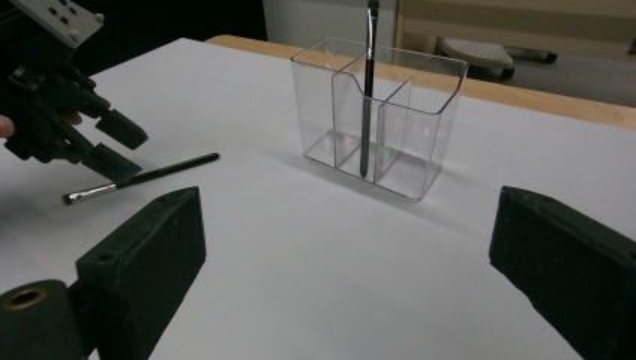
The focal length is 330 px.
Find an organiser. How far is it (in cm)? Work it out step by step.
Location: (417, 78)
Endpoints: (351, 174), (383, 46)
Span in the image = √((383 − 351)² + (174 − 46)²) = 132 px
Real span ≈ 11.4 cm
Depth = focal length × real span / span in the image = 330 × 11.4 / 132 = 28.5 cm
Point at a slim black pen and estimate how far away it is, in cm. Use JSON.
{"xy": [369, 33], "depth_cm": 27.2}
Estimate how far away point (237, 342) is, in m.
0.199
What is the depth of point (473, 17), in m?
1.265
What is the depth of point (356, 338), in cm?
19.6
